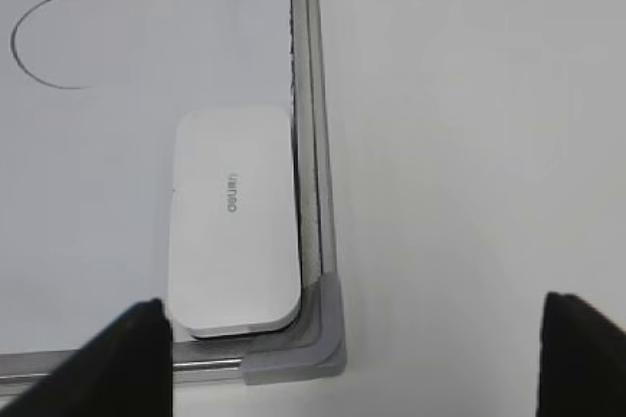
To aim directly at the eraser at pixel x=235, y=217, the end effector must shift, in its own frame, down.
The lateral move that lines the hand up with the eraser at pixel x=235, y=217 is 2 inches left.
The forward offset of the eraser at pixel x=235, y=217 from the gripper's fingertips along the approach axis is 8 inches.
